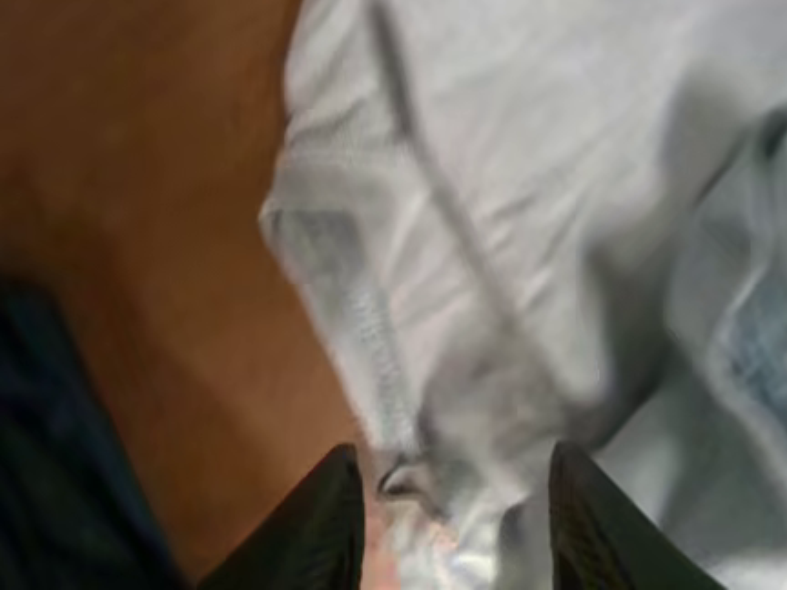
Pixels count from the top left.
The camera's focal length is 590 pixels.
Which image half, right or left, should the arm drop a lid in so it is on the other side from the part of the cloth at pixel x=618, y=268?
Left.
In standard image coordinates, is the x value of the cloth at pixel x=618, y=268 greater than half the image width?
Yes.
